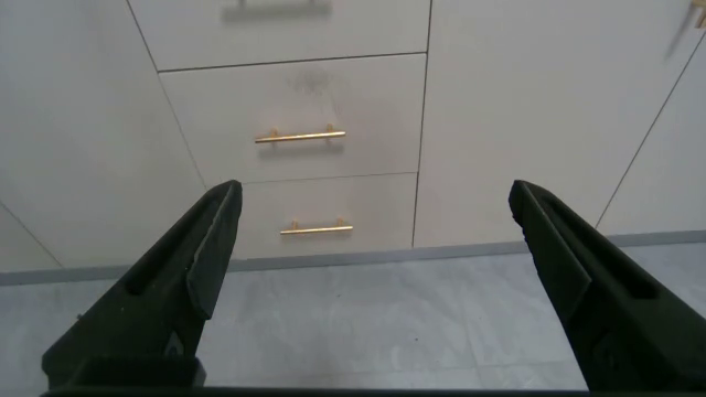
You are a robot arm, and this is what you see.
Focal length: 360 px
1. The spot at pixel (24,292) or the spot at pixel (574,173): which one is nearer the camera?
the spot at pixel (574,173)
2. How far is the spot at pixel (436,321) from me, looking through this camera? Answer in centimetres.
79.2 cm
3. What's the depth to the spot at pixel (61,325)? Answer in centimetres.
86.5 cm
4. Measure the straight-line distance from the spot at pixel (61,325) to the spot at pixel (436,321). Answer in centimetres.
89.0 cm
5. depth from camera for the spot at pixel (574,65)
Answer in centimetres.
54.0 cm
